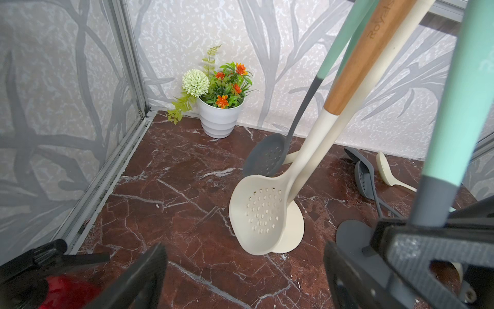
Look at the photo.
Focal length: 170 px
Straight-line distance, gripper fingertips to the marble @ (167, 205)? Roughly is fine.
32 cm.
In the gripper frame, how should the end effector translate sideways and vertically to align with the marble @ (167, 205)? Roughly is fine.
Left by 17 cm, down by 17 cm.
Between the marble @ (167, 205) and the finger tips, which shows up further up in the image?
The marble @ (167, 205).
